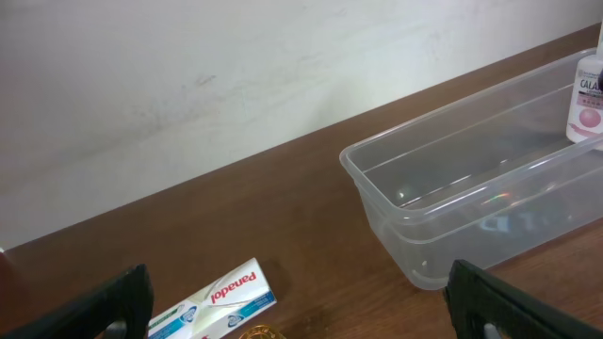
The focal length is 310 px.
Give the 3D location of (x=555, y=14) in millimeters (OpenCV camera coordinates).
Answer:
(525, -325, 629)

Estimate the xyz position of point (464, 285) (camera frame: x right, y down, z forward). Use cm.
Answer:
(4.5, 3.2, 8.5)

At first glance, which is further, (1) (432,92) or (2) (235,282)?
(1) (432,92)

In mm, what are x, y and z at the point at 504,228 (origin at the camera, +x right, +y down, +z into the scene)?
(158, 45, 236)

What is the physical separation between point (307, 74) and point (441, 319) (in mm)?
467

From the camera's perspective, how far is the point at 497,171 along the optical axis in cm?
35.5

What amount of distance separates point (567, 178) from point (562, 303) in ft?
0.30

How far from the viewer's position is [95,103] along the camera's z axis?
1.735ft

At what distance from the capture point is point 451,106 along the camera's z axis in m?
0.31

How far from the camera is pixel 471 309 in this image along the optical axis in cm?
8.1

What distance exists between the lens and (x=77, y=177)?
22.79 inches

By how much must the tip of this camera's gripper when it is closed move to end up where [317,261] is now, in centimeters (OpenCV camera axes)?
(1.8, 6.5, 23.7)

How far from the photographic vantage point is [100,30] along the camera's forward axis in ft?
1.59

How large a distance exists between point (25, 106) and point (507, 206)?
2.269ft

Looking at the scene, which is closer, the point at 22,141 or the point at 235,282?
the point at 235,282

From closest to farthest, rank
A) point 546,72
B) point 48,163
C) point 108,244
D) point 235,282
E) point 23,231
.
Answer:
1. point 235,282
2. point 546,72
3. point 108,244
4. point 48,163
5. point 23,231

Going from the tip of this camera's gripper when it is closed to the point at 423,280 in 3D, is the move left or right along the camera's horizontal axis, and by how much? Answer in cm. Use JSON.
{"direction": "right", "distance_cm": 10.1}

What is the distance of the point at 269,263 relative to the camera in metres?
0.35

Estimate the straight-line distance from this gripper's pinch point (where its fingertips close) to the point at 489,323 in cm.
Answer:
5.1

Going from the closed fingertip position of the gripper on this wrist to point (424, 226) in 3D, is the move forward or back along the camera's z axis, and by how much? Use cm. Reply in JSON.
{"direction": "forward", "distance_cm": 11.8}

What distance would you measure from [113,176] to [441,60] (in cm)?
69.6

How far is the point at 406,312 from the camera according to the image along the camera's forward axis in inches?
9.94

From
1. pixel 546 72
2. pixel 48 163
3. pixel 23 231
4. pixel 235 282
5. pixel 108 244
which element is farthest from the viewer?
pixel 23 231

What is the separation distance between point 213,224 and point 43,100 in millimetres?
366

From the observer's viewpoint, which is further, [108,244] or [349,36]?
[349,36]

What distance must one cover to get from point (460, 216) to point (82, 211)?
68.3 cm

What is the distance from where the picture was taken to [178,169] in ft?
2.01
